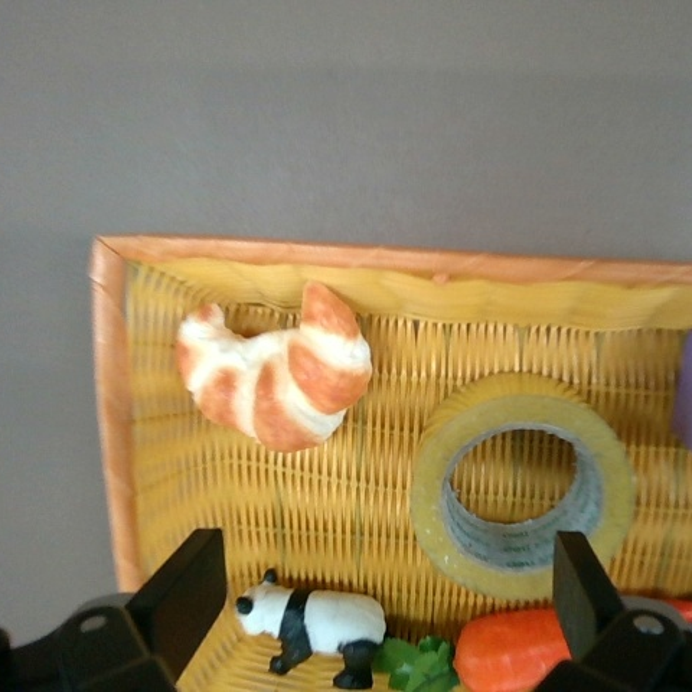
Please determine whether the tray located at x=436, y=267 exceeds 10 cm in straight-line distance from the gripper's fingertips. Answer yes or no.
Yes.
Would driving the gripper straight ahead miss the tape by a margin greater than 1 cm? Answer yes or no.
Yes.
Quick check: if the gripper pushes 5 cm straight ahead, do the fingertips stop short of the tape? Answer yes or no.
Yes.
